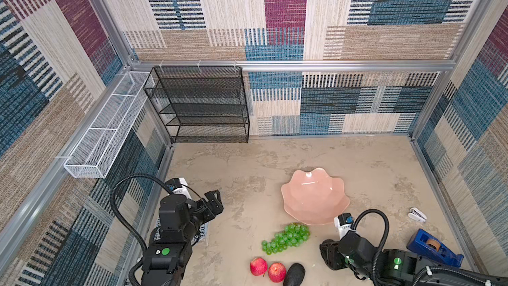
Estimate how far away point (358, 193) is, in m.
1.029
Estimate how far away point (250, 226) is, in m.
0.945
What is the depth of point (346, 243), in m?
0.607
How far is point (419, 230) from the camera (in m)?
0.866
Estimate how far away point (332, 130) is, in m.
1.258
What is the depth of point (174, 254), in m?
0.524
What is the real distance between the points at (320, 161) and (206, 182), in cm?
50.4
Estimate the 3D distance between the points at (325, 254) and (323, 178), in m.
0.346
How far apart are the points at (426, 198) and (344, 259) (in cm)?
54.5
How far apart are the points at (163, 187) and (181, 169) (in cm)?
52.7
